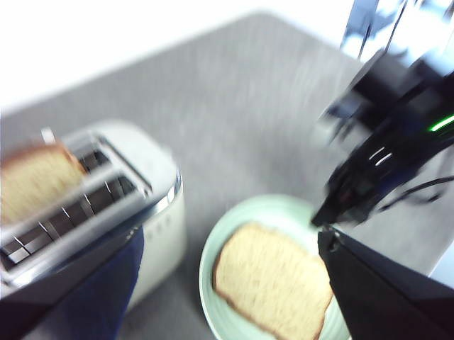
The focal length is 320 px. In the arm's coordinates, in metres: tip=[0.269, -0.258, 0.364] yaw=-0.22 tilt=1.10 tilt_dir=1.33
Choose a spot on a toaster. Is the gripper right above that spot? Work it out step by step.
Toaster: pixel (160, 212)
Spot straight below the gripper: below the image
Offset right in the image ≈ -0.068 m
Offset up in the image ≈ 0.127 m
Image right, in the arm's axes = (cos(yaw), sin(yaw)) = (cos(-0.22), sin(-0.22)) = (0.976, -0.218)
Image up, in the arm's axes = (-sin(yaw), cos(yaw)) = (0.218, 0.976)
Move = offset right * image right + offset up * image up = -0.068 * (0.976, -0.218) + 0.127 * (0.218, 0.976) = (-0.039, 0.139) m
Goal = tip + move = (0.269, -0.258) + (-0.039, 0.139) = (0.230, -0.119) m
Length of the move = sqrt((-0.039)^2 + 0.139^2) = 0.144 m
Lined up (within 0.02 m)? 0.144 >= 0.02, so no
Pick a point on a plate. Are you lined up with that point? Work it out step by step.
Plate: pixel (208, 262)
Spot straight below the gripper: below the image
Offset right in the image ≈ -0.021 m
Offset up in the image ≈ 0.152 m
Image right, in the arm's axes = (cos(yaw), sin(yaw)) = (cos(-0.22), sin(-0.22)) = (0.976, -0.218)
Image up, in the arm's axes = (-sin(yaw), cos(yaw)) = (0.218, 0.976)
Move = offset right * image right + offset up * image up = -0.021 * (0.976, -0.218) + 0.152 * (0.218, 0.976) = (0.013, 0.153) m
Goal = tip + move = (0.269, -0.258) + (0.013, 0.153) = (0.282, -0.105) m
Length of the move = sqrt(0.013^2 + 0.153^2) = 0.154 m
Lined up (within 0.02 m)? 0.154 >= 0.02, so no
